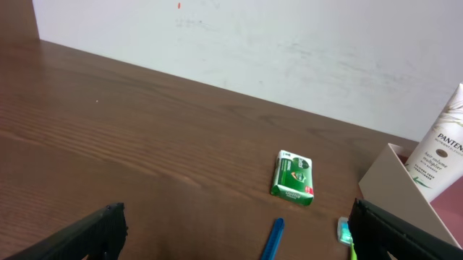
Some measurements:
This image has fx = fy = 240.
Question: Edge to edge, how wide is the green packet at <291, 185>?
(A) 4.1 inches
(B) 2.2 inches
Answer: (B) 2.2 inches

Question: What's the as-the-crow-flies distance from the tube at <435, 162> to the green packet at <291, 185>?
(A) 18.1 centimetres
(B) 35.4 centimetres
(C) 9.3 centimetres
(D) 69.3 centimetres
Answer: (A) 18.1 centimetres

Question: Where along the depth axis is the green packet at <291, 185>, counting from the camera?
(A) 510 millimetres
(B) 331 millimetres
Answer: (B) 331 millimetres

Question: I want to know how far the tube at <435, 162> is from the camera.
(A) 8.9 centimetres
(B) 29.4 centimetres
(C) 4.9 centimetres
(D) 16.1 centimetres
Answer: (B) 29.4 centimetres

